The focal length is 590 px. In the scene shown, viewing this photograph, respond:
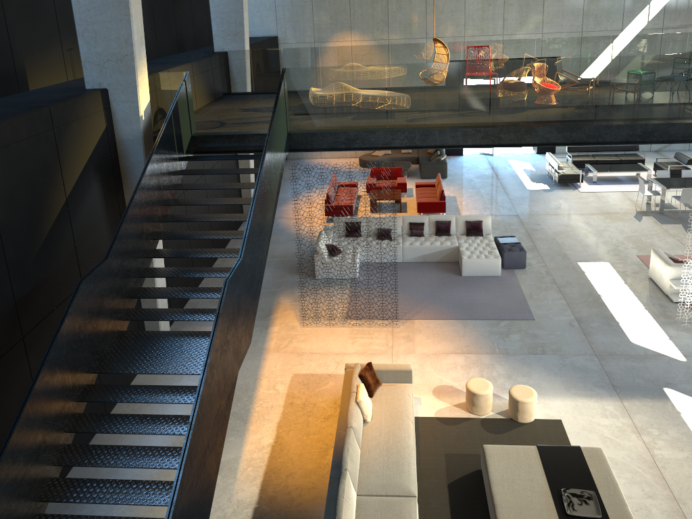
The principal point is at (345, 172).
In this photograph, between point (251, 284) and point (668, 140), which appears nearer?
point (251, 284)

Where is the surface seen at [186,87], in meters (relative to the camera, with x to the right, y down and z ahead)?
(-2.79, -1.49, 10.35)

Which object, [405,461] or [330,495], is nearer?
[330,495]

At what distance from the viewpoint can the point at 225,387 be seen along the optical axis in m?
6.53

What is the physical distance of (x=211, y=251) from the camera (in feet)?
28.6

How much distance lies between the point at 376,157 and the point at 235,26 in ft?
27.6

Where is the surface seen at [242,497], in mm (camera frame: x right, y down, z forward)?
(-1313, 4131, 7556)

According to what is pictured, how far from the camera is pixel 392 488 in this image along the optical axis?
7.10 metres

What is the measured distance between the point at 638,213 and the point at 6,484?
15.8 meters

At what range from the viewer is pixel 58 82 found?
1030cm

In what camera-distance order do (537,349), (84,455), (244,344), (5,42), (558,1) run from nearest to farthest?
(84,455) < (244,344) < (5,42) < (537,349) < (558,1)

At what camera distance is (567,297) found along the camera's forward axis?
12103 mm

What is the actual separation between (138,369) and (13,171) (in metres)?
2.78

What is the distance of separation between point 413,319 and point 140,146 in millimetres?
6008

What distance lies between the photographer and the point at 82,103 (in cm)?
859

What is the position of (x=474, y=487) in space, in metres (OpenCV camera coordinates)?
(1.62, 3.99, 7.52)

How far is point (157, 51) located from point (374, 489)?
11.2m

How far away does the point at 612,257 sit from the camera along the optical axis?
13836 mm

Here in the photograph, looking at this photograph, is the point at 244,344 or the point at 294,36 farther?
the point at 294,36

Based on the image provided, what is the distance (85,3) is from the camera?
9001 millimetres

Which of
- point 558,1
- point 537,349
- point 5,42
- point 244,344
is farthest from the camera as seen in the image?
point 558,1

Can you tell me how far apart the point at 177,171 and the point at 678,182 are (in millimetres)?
13737

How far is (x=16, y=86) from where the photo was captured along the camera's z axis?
9172 millimetres
